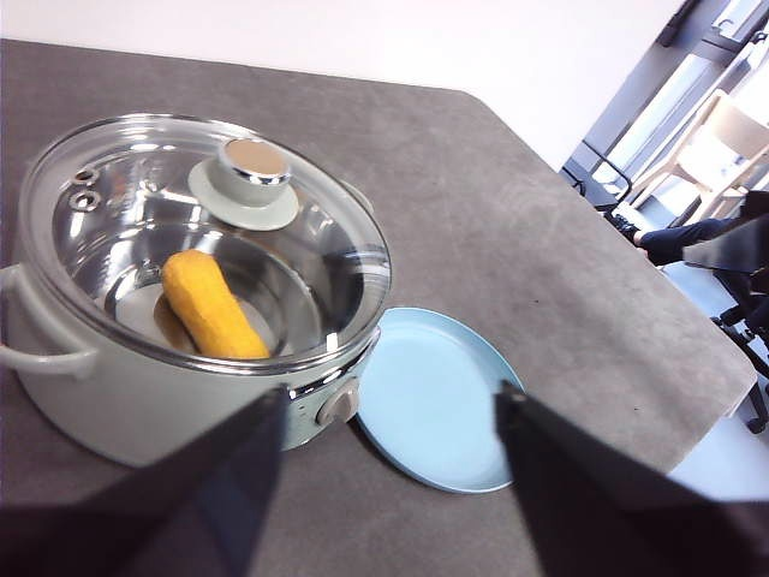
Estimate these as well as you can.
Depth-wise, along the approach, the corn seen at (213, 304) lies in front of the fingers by 24.0 centimetres.
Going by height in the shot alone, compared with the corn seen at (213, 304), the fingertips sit lower.
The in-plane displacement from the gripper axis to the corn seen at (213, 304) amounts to 12.6 centimetres to the left and 7.3 centimetres down.
